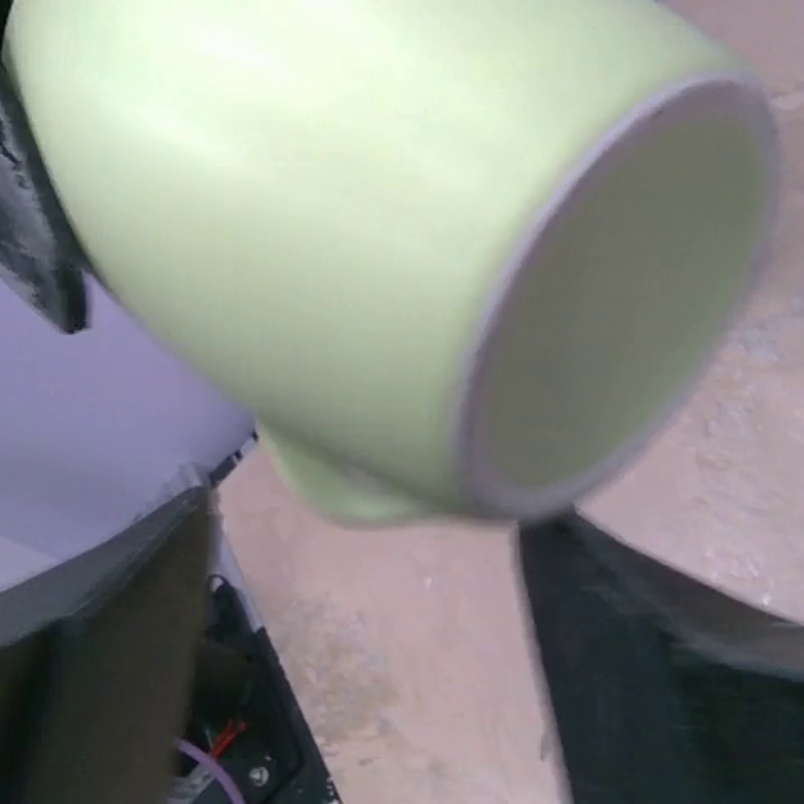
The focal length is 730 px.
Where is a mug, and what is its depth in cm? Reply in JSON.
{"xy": [419, 201], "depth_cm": 7.3}
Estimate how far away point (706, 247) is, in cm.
8.9
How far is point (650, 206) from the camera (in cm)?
7.8
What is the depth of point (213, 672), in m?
0.571
